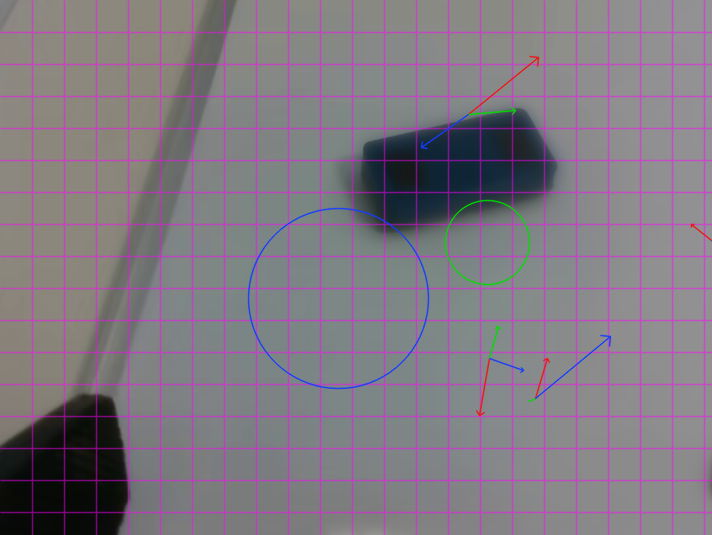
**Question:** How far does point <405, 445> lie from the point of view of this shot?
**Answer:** ~13.4 inches

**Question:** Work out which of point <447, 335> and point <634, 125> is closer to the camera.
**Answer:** point <447, 335>

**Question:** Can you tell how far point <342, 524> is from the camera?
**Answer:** ~12.5 inches

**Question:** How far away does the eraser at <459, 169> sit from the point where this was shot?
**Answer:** ~15.5 inches

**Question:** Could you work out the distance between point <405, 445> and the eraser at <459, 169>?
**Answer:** ~7.1 inches

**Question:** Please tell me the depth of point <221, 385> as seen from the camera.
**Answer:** ~14.2 inches

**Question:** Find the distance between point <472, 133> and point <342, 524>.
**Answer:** ~10.2 inches

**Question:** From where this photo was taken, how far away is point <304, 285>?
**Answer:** ~15.4 inches

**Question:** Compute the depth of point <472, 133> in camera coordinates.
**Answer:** ~15.9 inches

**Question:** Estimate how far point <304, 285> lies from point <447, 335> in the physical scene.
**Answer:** ~3.9 inches

